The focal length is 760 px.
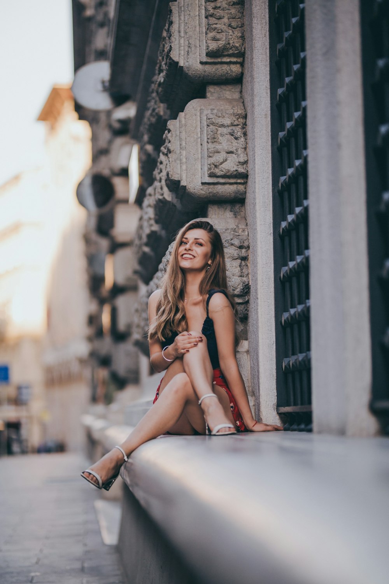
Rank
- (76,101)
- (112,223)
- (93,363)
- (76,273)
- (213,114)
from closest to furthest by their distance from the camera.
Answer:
(213,114), (76,101), (112,223), (93,363), (76,273)

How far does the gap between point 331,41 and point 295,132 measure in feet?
3.21

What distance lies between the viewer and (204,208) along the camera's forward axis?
4090 millimetres

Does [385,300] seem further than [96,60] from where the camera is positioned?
No

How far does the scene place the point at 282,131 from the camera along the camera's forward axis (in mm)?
3631

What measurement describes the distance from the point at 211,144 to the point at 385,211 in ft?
5.51

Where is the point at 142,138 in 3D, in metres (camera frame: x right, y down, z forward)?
(-0.37, -1.11, 5.46)

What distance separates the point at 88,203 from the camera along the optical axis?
9.95 meters

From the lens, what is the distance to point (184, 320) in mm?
3566

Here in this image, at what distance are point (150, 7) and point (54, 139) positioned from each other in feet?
106

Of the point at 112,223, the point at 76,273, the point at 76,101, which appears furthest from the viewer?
the point at 76,273

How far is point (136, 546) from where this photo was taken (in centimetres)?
383

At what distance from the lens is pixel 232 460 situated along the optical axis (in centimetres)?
179

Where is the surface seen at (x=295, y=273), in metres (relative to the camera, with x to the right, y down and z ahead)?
(0.45, -0.08, 3.38)

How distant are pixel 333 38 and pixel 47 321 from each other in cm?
3708

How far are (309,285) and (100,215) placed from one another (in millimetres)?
7903

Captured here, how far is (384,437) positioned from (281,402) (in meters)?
1.28

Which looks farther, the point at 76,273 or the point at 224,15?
the point at 76,273

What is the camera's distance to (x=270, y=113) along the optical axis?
379cm

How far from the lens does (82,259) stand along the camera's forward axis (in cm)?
3045

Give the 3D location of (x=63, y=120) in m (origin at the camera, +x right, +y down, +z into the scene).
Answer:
(-6.04, -7.90, 34.84)

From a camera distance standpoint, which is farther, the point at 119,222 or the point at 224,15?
the point at 119,222

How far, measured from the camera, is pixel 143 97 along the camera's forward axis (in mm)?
5633
